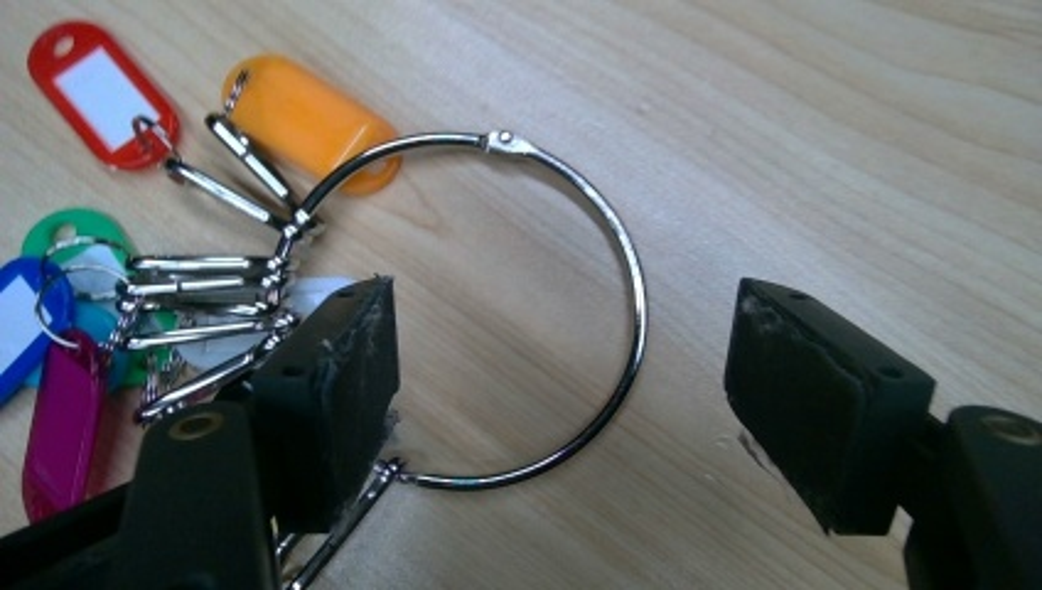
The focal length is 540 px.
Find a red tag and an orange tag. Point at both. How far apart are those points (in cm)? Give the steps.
Red tag: at (99, 94), depth ~ 13.4 cm
Orange tag: at (301, 116), depth ~ 13.3 cm
Difference across the image ~ 5.2 cm
Depth difference = 13.4 - 13.3 = 0.1 cm
Distance = sqrt(difference across the image**2 + depth difference**2) = sqrt(5.2**2 + 0.1**2) = 5.2 cm
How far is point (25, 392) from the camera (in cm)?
12.6
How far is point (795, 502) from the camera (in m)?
0.128
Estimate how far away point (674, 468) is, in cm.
12.8
